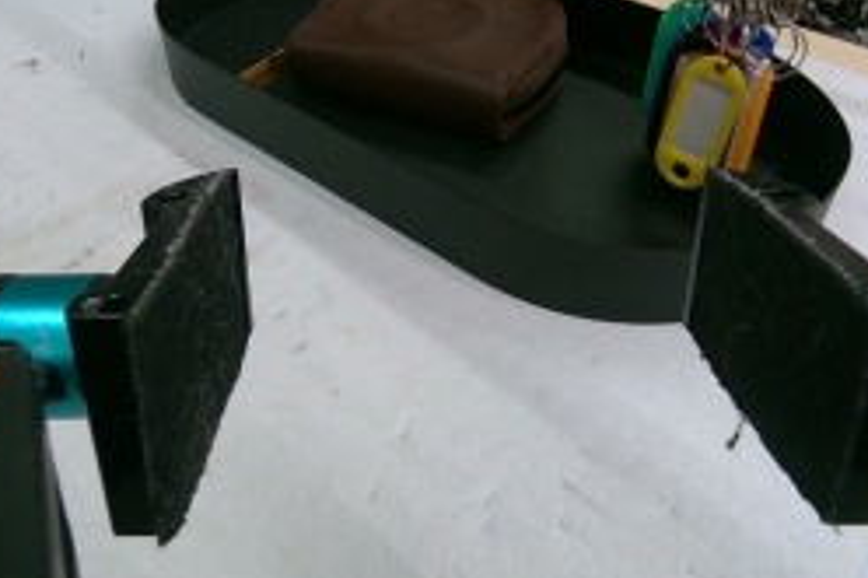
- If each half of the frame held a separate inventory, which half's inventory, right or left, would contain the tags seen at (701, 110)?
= right
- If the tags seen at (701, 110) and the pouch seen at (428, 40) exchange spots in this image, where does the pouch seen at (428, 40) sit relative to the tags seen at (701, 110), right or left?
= right
